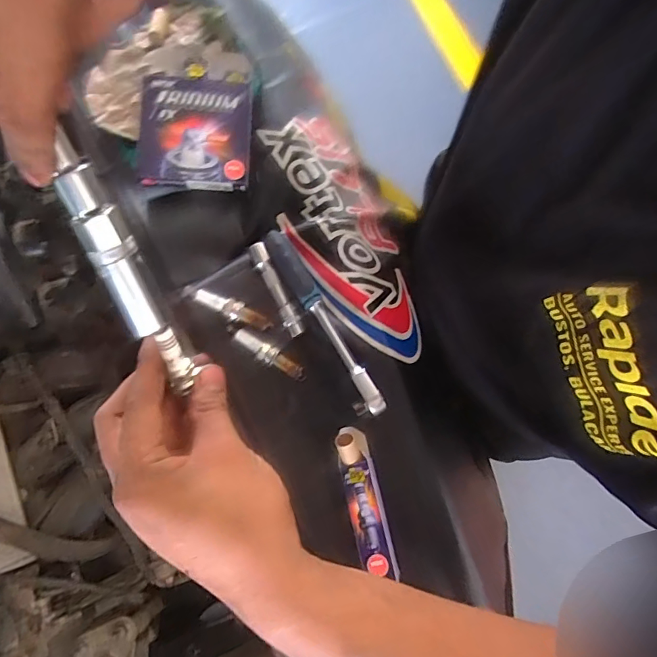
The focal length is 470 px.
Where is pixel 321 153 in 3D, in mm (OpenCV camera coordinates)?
(-7, -171, 457)

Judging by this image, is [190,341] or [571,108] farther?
[190,341]

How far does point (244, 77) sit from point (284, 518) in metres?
0.404

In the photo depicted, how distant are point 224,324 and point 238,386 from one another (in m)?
0.056

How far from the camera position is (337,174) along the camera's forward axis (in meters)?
0.456

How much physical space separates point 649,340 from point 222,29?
1.556ft

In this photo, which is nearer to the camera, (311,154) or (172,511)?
(172,511)

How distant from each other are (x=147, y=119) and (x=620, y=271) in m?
0.406

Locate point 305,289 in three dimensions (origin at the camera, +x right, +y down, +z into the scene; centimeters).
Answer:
(-2.0, -3.5, 42.1)

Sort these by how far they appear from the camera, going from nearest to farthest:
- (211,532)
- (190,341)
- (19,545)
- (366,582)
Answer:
(211,532) → (366,582) → (190,341) → (19,545)

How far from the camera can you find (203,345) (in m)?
0.400

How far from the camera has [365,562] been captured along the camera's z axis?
0.362 m

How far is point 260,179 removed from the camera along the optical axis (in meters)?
0.451

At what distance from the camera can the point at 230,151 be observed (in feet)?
1.458

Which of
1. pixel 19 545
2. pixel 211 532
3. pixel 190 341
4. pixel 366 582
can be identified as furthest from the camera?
pixel 19 545

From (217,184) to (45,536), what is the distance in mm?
374

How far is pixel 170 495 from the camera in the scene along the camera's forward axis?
8.62 inches

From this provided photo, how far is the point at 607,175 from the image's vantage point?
21.6cm

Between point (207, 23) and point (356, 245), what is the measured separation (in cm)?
27.7

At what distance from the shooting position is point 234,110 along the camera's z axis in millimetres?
444

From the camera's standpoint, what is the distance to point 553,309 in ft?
0.849

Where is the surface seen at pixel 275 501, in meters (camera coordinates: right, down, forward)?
(-0.027, 0.089, 0.240)

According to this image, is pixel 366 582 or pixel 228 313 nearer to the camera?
pixel 366 582
